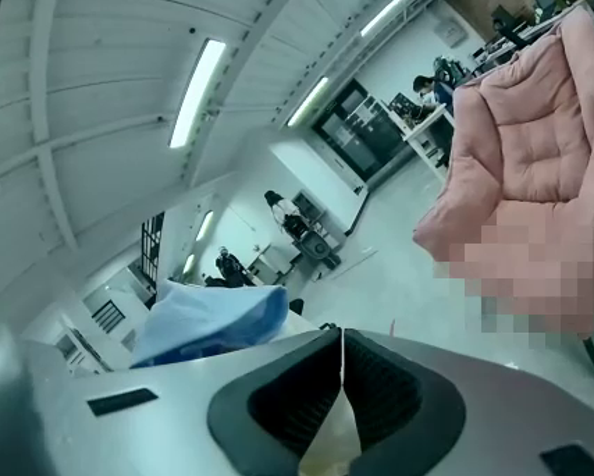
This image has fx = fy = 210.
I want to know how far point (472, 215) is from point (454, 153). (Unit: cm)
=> approx. 27.9 cm
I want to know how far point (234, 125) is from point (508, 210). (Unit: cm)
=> approx. 394.5 cm
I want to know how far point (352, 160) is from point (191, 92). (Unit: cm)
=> approx. 457.8 cm
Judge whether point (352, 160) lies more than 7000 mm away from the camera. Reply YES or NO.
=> NO
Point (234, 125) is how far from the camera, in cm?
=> approx. 345.1 cm
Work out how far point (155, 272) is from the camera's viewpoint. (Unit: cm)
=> approx. 671.2 cm
